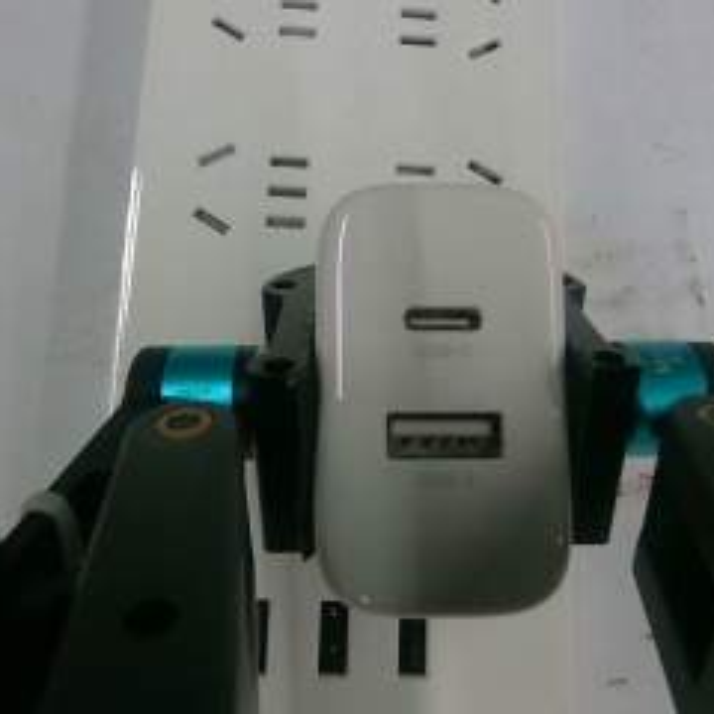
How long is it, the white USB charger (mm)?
59 mm, roughly.
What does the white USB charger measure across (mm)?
33 mm, roughly.
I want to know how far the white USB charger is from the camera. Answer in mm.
It's about 86 mm away.
